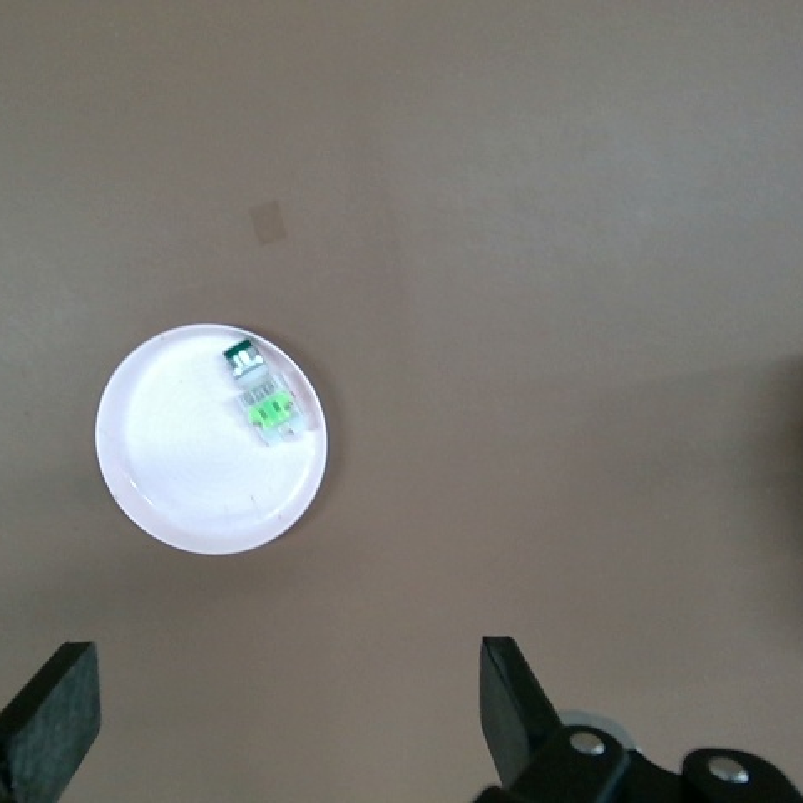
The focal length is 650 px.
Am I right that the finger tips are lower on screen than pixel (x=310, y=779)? No.
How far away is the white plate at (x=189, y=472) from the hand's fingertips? About 0.386 meters.
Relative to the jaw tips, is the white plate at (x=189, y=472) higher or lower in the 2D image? Higher.
